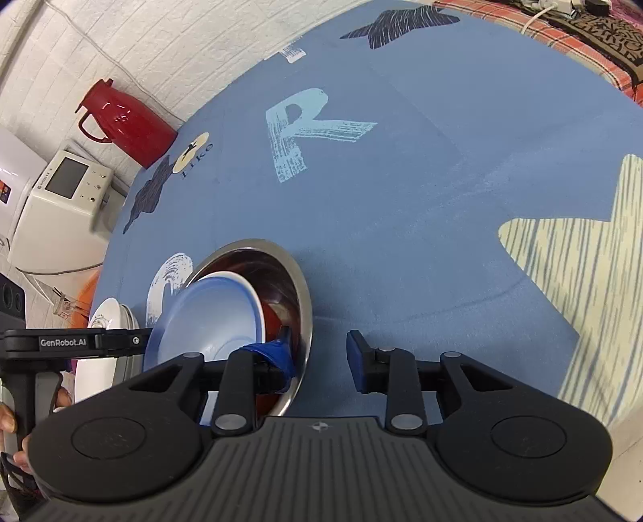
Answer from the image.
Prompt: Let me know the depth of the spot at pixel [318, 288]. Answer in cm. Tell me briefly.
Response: It's about 21.8 centimetres away.

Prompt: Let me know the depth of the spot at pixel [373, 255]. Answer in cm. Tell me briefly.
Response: It's about 20.6 centimetres away.

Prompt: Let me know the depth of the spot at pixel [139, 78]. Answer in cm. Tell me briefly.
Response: It's about 59.0 centimetres away.

